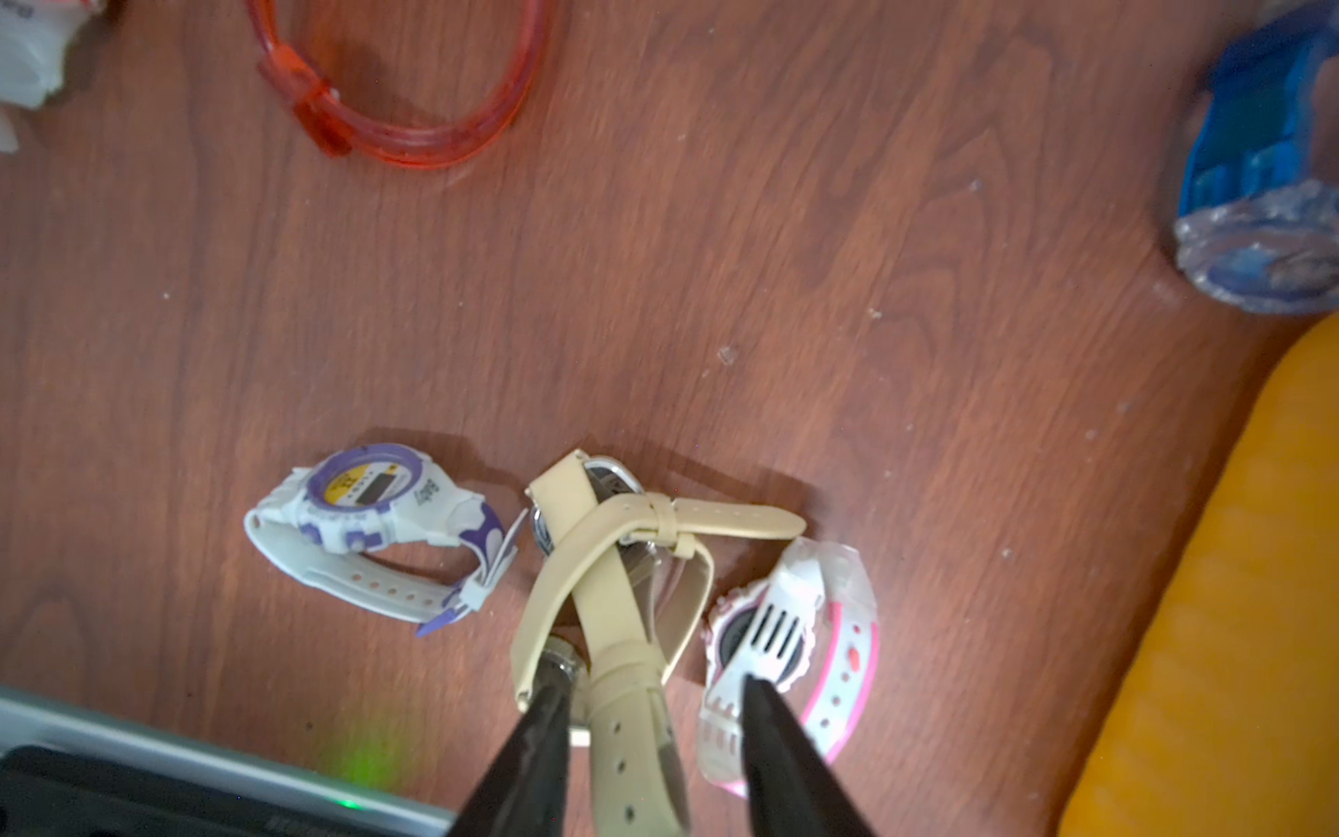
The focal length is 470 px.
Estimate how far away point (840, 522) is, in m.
0.15
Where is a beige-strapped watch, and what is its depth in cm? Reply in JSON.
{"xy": [639, 800], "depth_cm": 7.8}
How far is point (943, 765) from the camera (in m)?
0.17
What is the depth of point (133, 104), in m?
0.12
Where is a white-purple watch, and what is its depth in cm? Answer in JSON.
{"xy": [379, 498], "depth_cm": 11.8}
